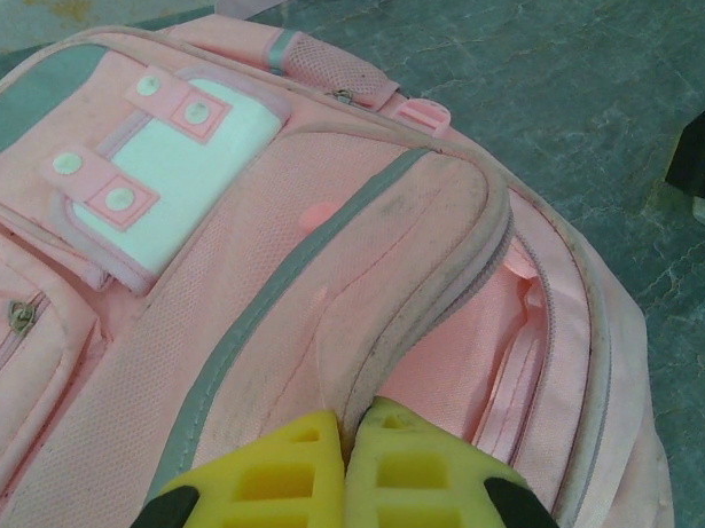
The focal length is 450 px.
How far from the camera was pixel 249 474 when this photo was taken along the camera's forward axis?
0.227 feet

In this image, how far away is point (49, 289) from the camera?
0.660 ft

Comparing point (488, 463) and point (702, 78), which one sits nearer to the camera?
point (488, 463)

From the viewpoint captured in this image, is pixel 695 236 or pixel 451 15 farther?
pixel 451 15

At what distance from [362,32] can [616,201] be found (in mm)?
244

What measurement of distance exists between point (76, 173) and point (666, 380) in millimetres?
349

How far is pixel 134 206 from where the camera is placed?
203mm

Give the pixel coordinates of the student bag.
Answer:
(216, 330)

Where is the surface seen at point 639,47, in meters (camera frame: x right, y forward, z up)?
(0.235, 0.367, 0.177)

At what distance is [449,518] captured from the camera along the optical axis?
0.058 metres

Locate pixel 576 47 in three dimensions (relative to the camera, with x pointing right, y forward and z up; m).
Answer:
(0.184, 0.370, 0.179)

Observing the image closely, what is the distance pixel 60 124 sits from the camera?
23.0 centimetres

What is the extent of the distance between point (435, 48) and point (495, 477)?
378 millimetres

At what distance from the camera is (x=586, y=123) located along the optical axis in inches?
13.52

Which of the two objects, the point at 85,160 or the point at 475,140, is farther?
the point at 475,140

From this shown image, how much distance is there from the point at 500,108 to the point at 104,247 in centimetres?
29.5

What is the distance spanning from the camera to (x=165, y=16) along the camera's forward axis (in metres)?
0.401

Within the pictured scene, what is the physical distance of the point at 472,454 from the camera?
7.0 cm
